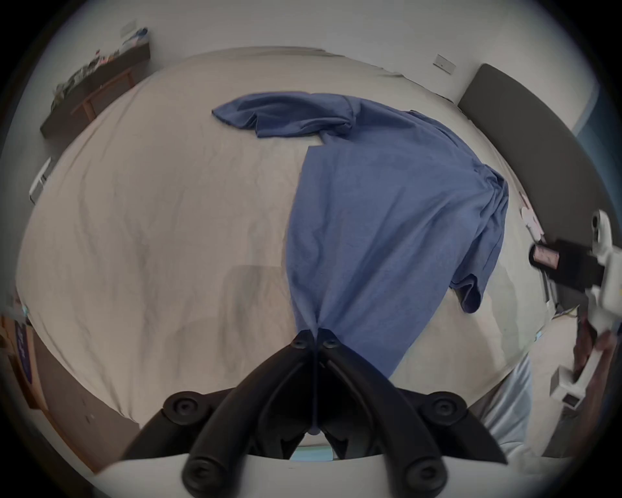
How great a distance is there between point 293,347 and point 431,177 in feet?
0.866

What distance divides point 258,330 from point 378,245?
0.122 m

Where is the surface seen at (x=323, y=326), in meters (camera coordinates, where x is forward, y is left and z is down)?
(0.119, -0.008, 0.052)

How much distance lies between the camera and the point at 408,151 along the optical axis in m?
0.221

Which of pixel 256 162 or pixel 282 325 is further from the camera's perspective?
pixel 256 162

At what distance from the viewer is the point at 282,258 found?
5.93 inches

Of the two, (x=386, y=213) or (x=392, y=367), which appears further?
(x=386, y=213)

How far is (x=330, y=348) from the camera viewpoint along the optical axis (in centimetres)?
8.1

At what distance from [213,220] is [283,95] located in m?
0.196

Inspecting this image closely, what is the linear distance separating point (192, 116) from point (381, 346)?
1.268ft

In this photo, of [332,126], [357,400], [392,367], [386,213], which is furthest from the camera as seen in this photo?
[332,126]

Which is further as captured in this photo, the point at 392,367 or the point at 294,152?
the point at 294,152

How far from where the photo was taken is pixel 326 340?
0.089 m

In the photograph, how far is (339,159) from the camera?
191 mm

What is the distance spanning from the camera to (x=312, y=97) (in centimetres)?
19.8

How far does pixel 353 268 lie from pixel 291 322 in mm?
64

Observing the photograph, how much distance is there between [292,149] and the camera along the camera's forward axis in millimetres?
204

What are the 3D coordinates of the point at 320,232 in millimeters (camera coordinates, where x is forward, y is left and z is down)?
(153, -7, -14)

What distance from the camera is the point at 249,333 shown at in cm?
12.7

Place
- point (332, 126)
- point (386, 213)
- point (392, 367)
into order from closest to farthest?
point (392, 367), point (386, 213), point (332, 126)

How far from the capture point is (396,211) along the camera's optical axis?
17.2cm

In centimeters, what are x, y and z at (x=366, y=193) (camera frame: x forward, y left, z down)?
(17.7, -5.7, -5.8)

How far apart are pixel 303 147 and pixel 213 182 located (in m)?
0.116
